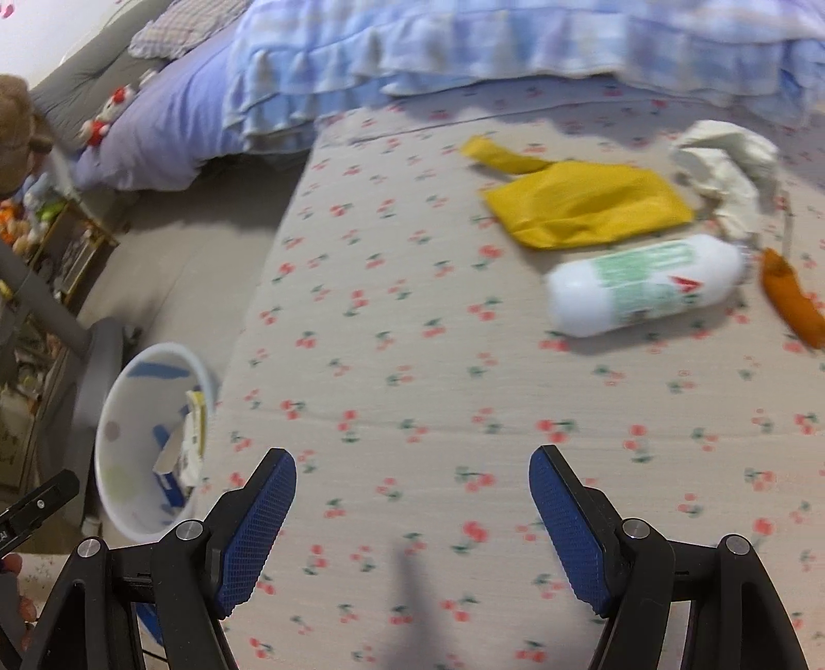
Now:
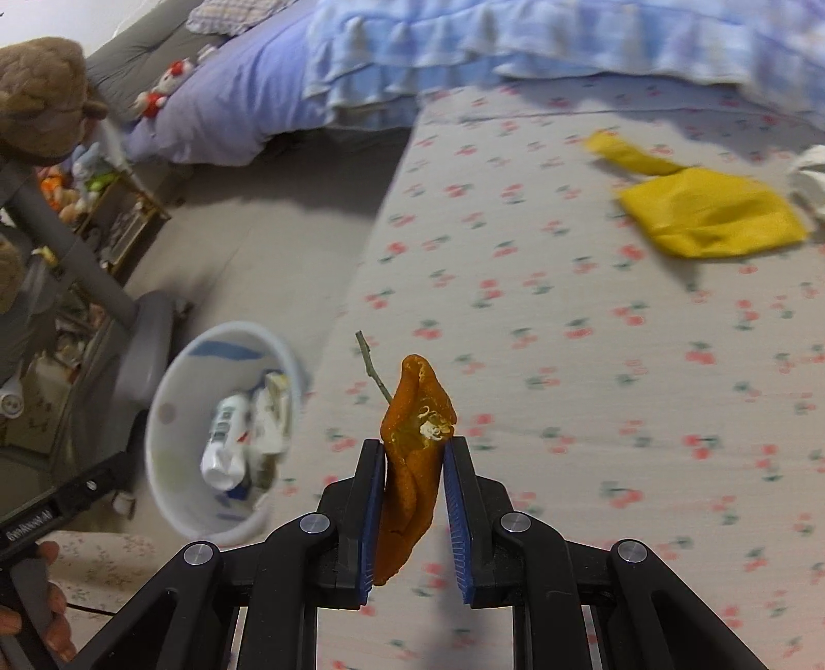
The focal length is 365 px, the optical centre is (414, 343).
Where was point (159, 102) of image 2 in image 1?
[102, 130]
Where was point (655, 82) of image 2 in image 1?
[535, 82]
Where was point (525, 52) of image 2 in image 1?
[405, 71]
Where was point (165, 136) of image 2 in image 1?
[109, 164]
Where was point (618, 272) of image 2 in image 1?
[476, 272]
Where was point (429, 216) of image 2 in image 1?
[315, 237]
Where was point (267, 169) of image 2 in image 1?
[207, 192]
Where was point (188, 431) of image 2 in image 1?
[131, 446]
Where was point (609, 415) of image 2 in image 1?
[461, 405]
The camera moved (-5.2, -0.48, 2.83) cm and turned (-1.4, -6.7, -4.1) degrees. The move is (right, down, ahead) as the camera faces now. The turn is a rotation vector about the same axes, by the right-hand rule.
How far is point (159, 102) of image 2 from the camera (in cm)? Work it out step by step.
Same point in image 1: (102, 130)
Lens distortion: too large to triangulate
Estimated depth: about 82.5 cm
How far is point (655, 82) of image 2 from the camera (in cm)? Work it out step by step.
Same point in image 1: (535, 82)
Lens distortion: too large to triangulate
Estimated depth: about 19.1 cm
